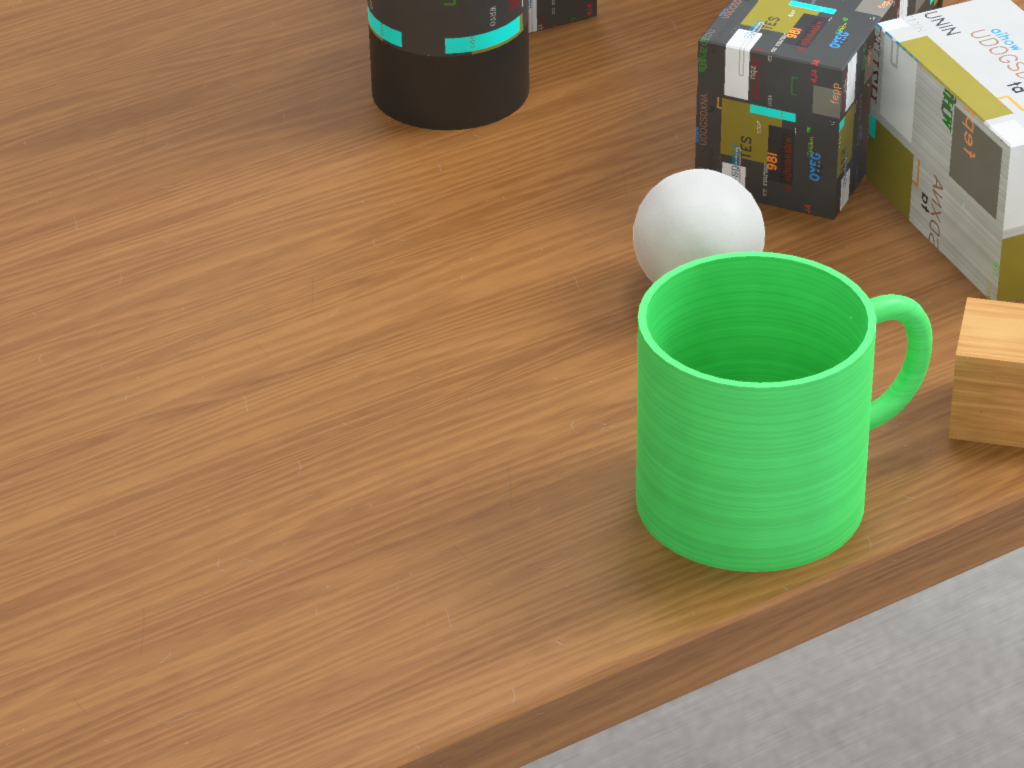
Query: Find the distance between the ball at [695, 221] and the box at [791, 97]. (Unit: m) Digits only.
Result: 0.10
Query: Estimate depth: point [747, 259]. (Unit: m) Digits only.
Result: 1.22
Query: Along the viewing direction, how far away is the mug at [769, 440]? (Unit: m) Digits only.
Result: 1.17
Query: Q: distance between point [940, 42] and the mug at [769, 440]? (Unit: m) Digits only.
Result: 0.28
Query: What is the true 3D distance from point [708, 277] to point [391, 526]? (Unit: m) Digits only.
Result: 0.16
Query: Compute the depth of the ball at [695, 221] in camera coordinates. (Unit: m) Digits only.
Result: 1.31
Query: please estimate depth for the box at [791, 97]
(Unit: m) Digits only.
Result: 1.37
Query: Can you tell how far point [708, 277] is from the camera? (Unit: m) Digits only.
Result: 1.22
